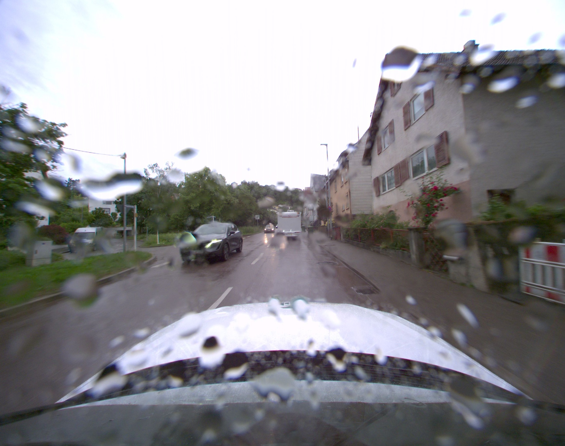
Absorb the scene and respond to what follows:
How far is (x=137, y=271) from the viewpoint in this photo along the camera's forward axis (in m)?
7.23

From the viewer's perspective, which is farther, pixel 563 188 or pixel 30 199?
pixel 30 199

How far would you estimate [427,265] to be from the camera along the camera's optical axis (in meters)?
6.10

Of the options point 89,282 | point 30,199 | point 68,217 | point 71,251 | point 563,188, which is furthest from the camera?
point 68,217

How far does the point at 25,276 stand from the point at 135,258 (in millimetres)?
3101

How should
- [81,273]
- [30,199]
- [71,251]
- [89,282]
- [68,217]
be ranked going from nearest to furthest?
[89,282]
[81,273]
[30,199]
[71,251]
[68,217]

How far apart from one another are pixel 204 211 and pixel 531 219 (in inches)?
1588

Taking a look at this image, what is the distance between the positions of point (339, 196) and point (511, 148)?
1766 centimetres

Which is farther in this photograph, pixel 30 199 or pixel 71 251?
pixel 71 251

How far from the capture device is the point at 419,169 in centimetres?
1102

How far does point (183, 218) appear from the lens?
124 ft

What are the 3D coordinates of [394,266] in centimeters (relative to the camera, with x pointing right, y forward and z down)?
(326, 639, 134)

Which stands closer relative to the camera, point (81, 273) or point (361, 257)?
point (81, 273)

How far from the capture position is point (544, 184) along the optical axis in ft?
23.6

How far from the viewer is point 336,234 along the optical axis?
57.5 ft

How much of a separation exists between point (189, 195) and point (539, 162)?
40.4 metres

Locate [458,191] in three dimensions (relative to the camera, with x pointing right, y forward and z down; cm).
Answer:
(625, 770, -109)

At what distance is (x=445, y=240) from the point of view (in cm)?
499

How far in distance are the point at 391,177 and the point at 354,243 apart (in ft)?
16.4

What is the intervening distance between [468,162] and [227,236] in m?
9.47

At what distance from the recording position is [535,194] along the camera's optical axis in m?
7.19

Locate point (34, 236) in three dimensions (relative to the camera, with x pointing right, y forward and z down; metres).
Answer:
(-24.63, 20.65, 1.41)

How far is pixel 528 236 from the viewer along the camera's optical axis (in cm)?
427
